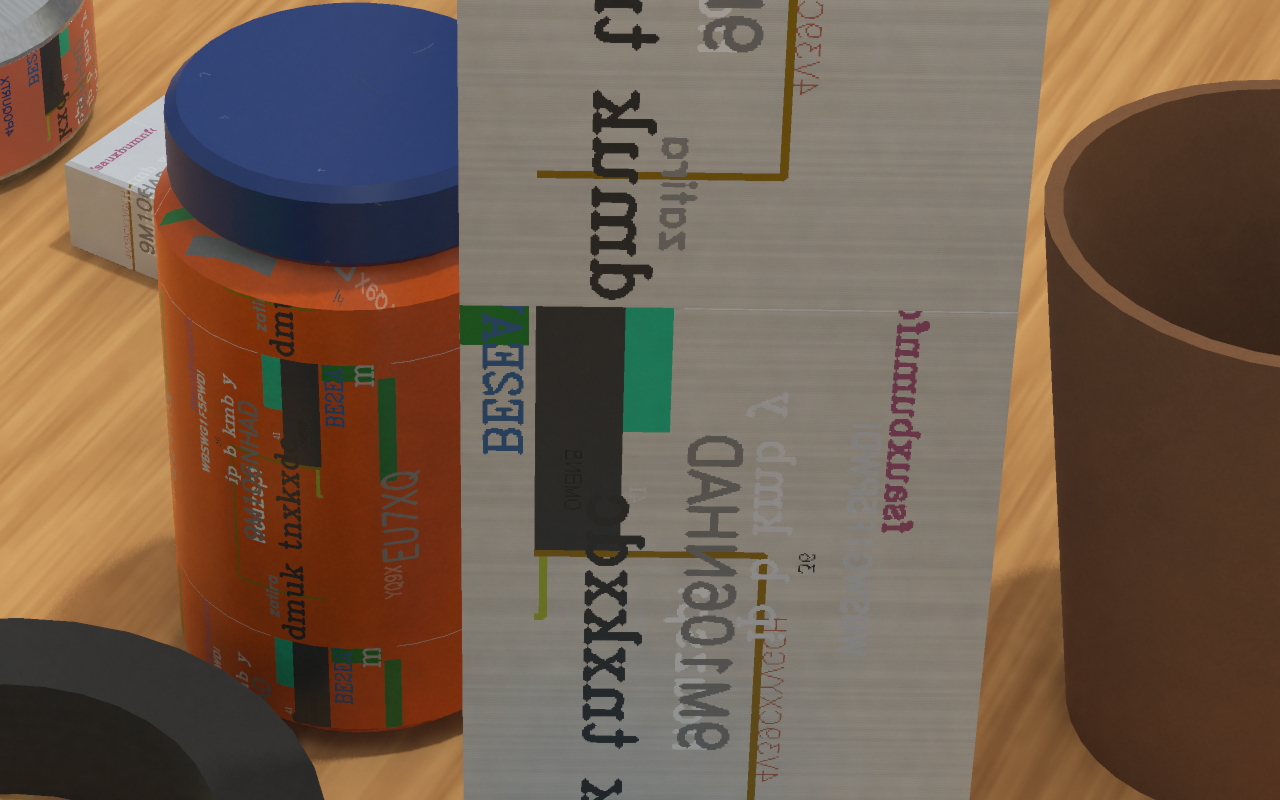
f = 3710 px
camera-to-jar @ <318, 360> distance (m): 0.579
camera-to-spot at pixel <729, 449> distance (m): 0.477
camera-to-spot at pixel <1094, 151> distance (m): 0.601
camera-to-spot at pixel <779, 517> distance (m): 0.483
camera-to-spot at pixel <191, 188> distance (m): 0.578
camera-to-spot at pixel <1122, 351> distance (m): 0.566
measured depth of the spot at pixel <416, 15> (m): 0.607
